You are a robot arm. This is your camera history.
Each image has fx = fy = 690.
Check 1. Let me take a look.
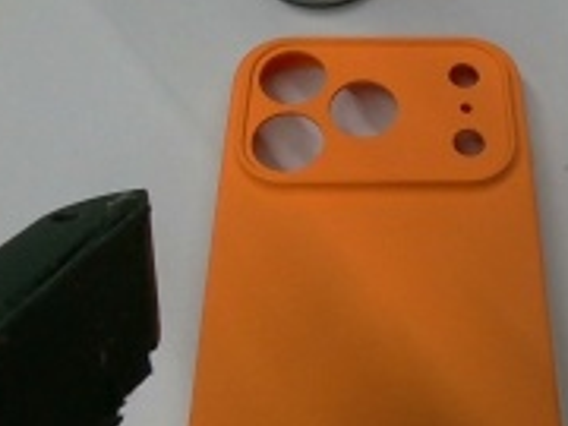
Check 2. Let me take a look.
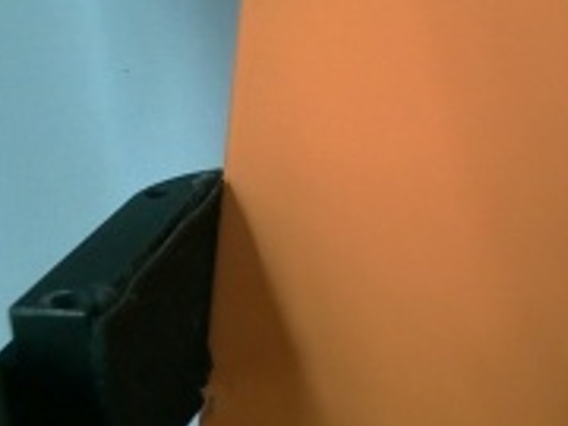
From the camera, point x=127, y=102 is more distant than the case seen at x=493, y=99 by 97 mm.
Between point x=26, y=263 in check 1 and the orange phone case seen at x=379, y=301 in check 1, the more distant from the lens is the orange phone case seen at x=379, y=301 in check 1.
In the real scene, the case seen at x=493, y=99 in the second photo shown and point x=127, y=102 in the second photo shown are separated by 117 mm, point to point.
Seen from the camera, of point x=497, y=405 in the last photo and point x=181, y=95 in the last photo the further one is point x=181, y=95 in the last photo.
